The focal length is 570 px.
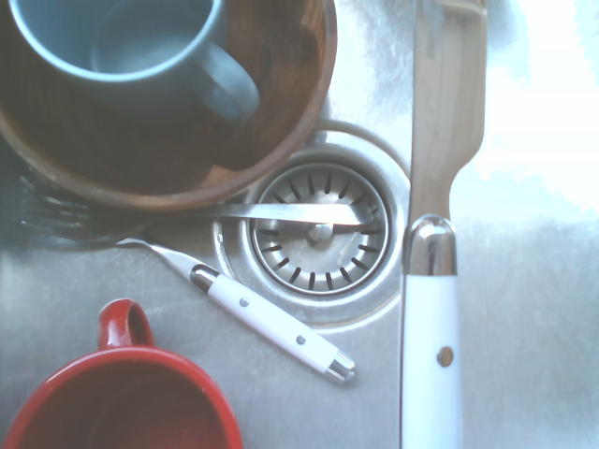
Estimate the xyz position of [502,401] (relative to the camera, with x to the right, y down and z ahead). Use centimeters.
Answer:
(10.4, 9.4, 29.6)

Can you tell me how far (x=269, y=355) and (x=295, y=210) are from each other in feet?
0.271

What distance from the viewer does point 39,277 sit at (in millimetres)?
314

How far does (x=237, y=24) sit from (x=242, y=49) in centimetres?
1.4

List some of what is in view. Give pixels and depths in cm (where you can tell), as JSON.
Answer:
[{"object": "knife", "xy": [432, 347]}, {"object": "drain strainer", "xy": [318, 235], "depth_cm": 32.7}, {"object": "white-handled fork", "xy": [272, 327], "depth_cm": 29.3}]

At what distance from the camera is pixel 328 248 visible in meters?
0.328

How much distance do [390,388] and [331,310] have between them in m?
0.051

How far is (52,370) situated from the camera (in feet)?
1.006

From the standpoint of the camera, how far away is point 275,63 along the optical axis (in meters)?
0.322

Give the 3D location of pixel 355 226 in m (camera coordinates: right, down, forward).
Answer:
(0.032, 0.004, 0.329)

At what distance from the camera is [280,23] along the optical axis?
1.051 feet

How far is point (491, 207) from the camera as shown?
31.6 cm

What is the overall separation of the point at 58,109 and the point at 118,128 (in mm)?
31

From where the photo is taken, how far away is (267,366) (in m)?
0.301

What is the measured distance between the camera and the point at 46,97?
303mm
